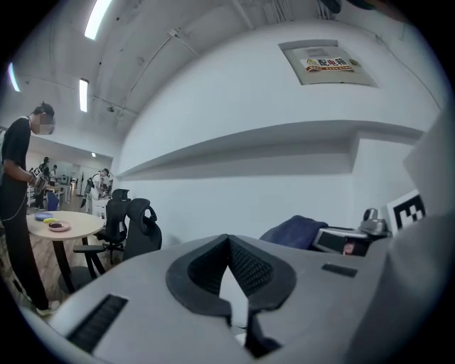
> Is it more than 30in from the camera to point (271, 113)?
no
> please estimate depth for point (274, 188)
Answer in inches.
approx. 19in
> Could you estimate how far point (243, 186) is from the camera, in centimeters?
approx. 56cm
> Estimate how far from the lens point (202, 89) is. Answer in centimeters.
approx. 64cm
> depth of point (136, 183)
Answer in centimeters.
approx. 151cm
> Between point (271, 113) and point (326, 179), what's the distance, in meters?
approx. 0.36m
